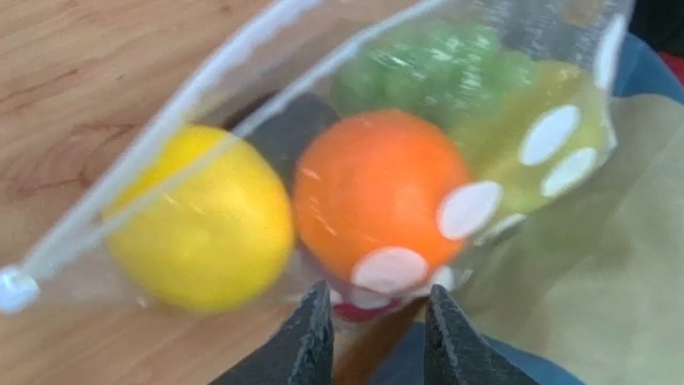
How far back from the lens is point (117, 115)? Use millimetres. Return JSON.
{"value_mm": 430}
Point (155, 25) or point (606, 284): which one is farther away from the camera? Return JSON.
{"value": "point (155, 25)"}
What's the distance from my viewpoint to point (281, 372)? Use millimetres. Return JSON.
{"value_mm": 100}
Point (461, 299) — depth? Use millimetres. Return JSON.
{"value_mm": 381}
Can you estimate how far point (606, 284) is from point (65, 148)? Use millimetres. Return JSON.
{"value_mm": 292}
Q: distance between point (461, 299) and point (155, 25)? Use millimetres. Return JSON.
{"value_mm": 245}
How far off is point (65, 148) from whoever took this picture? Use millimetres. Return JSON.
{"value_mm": 414}
